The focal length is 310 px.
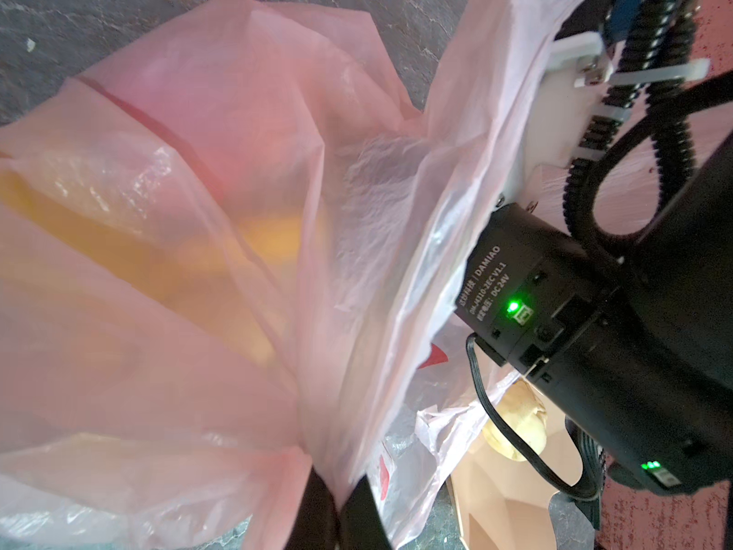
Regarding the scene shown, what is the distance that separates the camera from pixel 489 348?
0.146m

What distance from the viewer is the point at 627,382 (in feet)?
0.348

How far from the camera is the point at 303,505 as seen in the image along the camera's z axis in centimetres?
6.7

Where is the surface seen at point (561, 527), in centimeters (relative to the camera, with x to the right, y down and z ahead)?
(29.9, 36.6, 51.5)

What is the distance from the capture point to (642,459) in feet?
0.355

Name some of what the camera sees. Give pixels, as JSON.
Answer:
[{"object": "plastic bag", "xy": [167, 363]}]

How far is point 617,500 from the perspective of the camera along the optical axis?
0.656m

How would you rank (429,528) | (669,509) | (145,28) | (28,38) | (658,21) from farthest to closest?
(669,509), (429,528), (145,28), (28,38), (658,21)

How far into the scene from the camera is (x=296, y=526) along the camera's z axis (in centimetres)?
6.2

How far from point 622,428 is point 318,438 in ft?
0.327

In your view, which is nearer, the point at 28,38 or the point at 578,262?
the point at 578,262

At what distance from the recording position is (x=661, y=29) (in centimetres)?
9.8

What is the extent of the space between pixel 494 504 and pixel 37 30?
1.667 ft

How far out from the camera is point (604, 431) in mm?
116

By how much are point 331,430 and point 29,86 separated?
21.6 cm

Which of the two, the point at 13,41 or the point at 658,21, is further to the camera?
the point at 13,41

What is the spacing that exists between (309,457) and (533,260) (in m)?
0.104

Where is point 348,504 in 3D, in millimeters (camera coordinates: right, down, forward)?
(-4, 46, 67)
